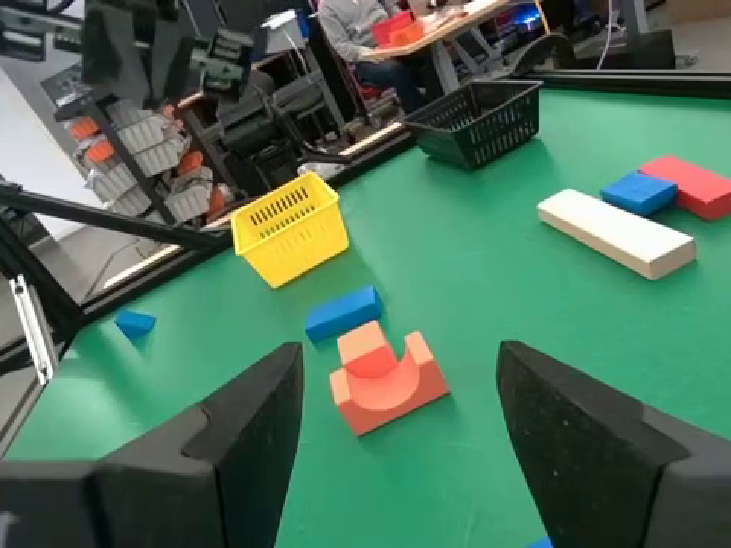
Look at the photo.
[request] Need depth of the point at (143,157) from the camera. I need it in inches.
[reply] 102.0
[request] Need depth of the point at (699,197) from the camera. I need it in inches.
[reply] 12.3
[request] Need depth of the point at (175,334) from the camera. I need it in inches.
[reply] 20.9
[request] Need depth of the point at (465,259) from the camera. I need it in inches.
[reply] 16.2
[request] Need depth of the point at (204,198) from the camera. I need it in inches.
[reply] 116.0
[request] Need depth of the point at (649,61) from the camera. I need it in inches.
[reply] 102.5
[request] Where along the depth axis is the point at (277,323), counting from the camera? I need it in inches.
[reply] 17.8
